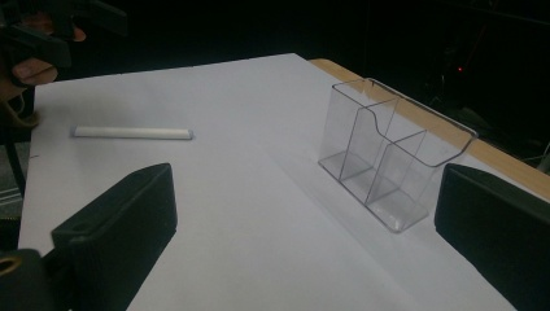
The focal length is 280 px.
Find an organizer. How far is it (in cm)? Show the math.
Location: (367, 158)
Opposite edges: (353, 195), (411, 100)
Apparent size = sqrt((411 - 353)**2 + (195 - 100)**2) = 111 px
True size ~ 11.5 cm
Distance from the camera = focal length * true size / apparent size = 280 * 11.5 / 111 = 29.0 cm
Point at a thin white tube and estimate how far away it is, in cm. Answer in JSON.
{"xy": [83, 131], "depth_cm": 35.0}
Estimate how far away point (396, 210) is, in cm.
26.9
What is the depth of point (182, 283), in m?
0.217
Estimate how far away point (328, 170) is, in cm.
33.9
